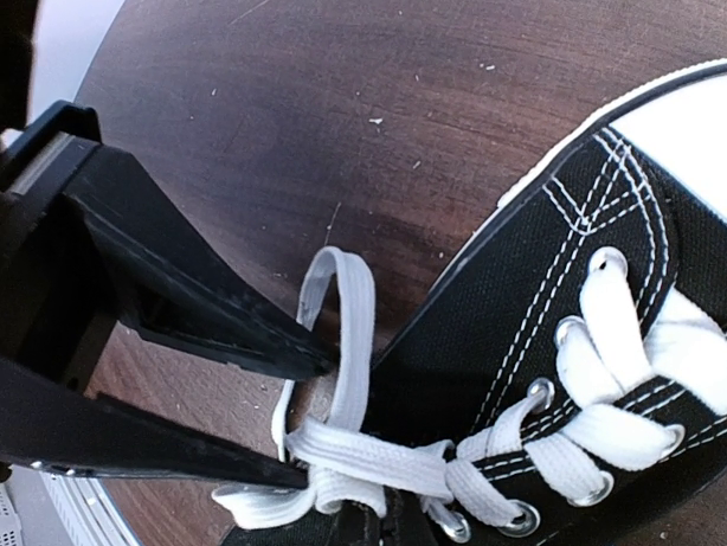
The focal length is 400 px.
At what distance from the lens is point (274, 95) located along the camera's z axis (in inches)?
7.13

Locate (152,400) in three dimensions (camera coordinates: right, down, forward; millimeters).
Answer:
(-122, 73, 201)

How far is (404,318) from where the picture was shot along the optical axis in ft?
0.43

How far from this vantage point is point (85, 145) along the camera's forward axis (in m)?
0.08

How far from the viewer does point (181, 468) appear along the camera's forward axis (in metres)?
0.07

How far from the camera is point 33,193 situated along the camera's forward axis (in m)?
0.07

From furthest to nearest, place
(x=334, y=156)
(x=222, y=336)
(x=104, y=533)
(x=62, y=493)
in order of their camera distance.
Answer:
(x=62, y=493) → (x=104, y=533) → (x=334, y=156) → (x=222, y=336)

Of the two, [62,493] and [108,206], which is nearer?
[108,206]

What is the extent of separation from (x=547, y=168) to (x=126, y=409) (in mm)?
106

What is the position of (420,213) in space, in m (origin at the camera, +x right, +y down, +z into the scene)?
(0.019, -0.020, 0.134)

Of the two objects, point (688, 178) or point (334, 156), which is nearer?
point (688, 178)

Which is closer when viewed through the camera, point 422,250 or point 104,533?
point 422,250

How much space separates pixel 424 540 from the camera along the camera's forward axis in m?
0.06

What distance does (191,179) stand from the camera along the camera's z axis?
205 millimetres

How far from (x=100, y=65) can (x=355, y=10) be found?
38.6 centimetres

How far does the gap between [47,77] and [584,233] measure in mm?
593

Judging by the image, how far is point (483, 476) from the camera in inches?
2.81

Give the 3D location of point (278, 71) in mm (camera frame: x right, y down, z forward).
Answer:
(-43, -101, 183)

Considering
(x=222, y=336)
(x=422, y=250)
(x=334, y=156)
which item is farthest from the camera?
(x=334, y=156)

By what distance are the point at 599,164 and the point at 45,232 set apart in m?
0.12

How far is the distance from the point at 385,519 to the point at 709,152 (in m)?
0.10

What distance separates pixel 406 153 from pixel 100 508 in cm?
33.5

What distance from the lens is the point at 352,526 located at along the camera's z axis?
2.62 inches
